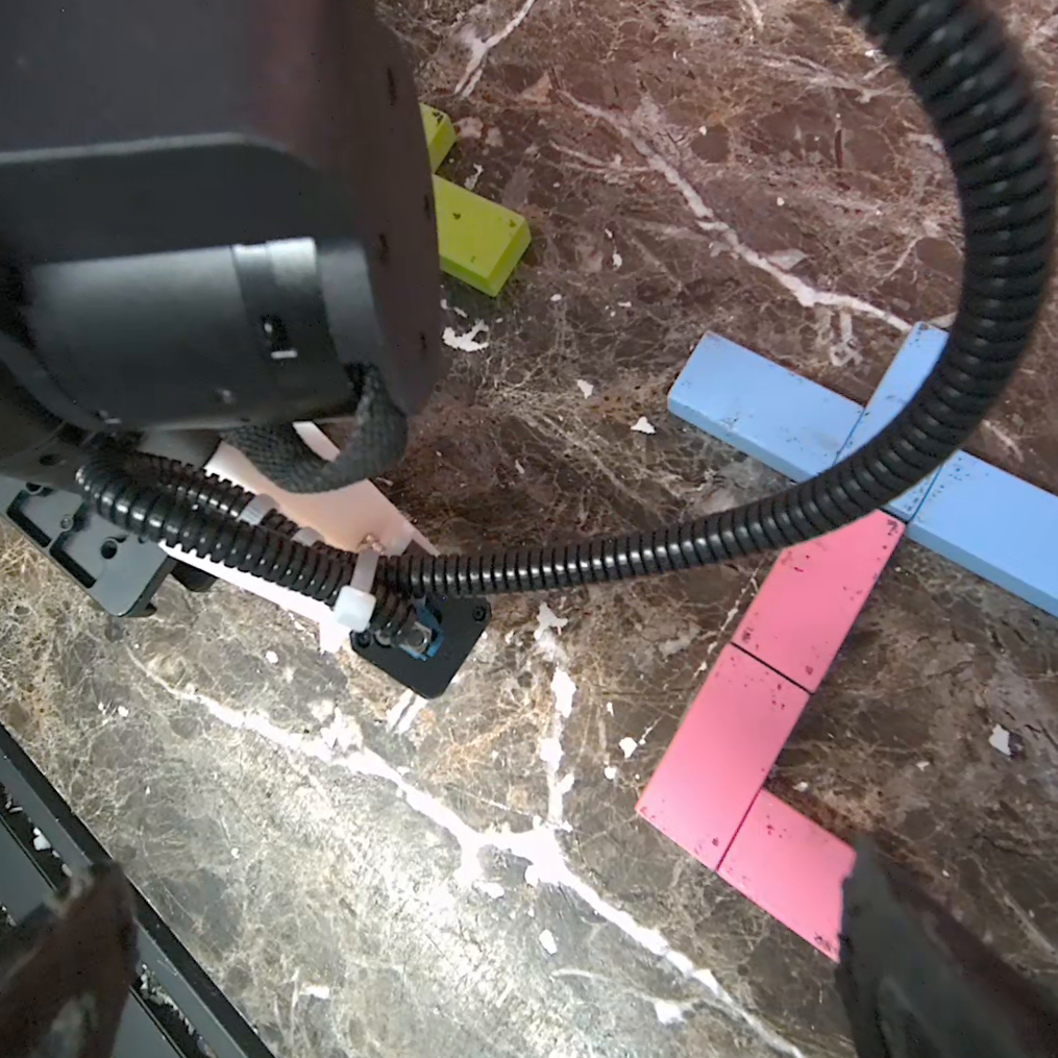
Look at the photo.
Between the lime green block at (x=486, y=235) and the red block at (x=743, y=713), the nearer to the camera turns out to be the red block.
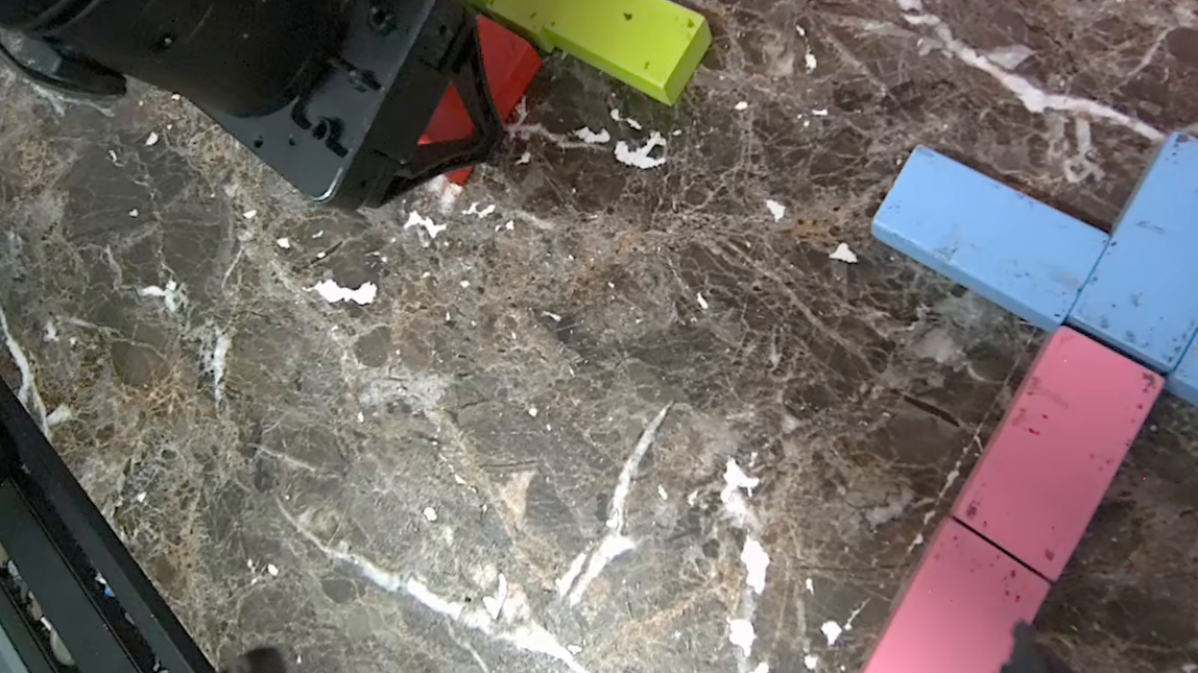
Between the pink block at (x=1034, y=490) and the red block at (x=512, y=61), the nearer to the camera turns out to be the pink block.
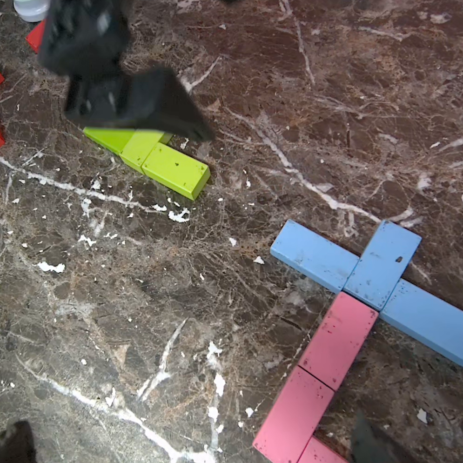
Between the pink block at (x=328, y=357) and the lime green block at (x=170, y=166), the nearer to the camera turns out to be the pink block.
